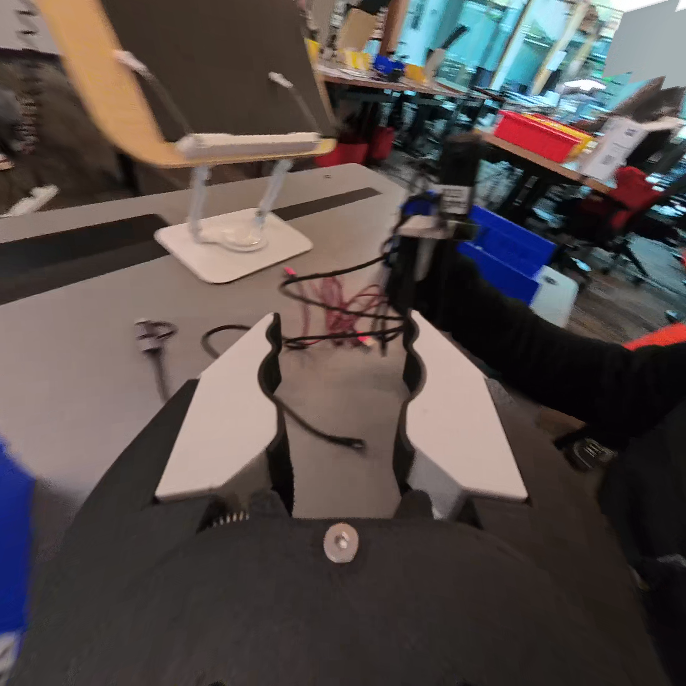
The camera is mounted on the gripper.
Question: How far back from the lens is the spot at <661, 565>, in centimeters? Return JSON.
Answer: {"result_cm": 21}

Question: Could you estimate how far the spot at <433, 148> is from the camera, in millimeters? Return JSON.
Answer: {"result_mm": 4168}

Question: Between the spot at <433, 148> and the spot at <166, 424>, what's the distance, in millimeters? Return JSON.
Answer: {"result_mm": 5160}

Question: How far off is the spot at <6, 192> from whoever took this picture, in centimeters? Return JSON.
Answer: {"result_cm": 149}

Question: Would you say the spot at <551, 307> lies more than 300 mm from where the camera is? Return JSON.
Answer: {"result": true}

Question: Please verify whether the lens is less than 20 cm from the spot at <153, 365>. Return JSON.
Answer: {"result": false}

